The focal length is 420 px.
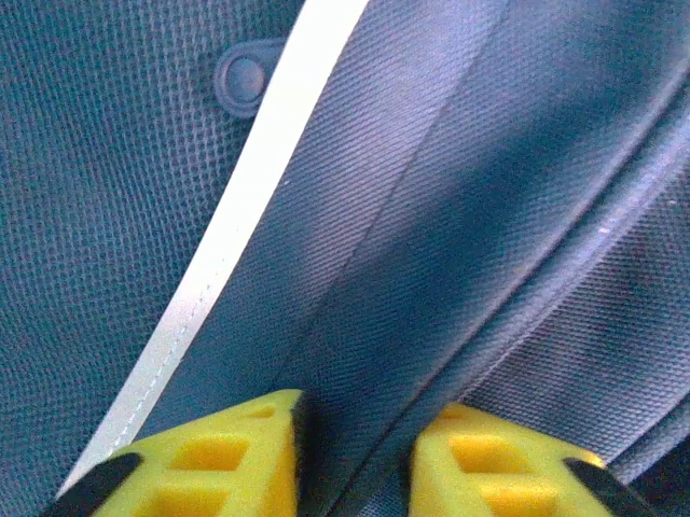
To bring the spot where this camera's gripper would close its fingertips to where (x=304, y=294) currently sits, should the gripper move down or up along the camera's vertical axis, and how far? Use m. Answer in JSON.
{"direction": "up", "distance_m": 0.026}

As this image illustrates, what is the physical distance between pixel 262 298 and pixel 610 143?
0.07 metres

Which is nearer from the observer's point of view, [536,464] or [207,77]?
[536,464]

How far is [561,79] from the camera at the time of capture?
68mm

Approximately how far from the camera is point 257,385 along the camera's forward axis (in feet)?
0.32

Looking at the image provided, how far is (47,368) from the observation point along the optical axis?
10.1cm

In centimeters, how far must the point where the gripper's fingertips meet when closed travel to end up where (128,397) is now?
5.4

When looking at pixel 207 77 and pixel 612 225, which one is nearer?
pixel 612 225

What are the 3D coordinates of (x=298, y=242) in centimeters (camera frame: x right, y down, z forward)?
(-1.0, -0.3, 8.8)

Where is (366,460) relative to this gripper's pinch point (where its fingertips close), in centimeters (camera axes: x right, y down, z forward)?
(0.2, 0.1, -2.1)

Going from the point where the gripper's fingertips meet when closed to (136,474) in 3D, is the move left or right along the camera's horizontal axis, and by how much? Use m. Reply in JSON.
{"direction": "left", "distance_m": 0.031}

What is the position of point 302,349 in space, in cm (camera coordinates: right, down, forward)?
(-0.9, 2.0, 9.3)

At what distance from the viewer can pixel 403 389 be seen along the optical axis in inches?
2.81

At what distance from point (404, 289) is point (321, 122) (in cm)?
3.6

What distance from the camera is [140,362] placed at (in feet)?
0.33

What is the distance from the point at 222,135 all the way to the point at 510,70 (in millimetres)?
57

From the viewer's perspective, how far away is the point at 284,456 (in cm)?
6.8

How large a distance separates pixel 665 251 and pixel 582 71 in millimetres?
39

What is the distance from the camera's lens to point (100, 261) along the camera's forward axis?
9.5cm

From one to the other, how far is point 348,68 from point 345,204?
2.5 centimetres

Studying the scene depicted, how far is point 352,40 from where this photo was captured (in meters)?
0.07

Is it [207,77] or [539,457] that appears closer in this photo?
[539,457]

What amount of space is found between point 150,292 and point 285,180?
0.04m

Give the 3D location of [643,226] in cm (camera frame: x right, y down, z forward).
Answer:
(5.8, -0.6, 8.1)

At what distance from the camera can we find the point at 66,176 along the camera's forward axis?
9.2 cm
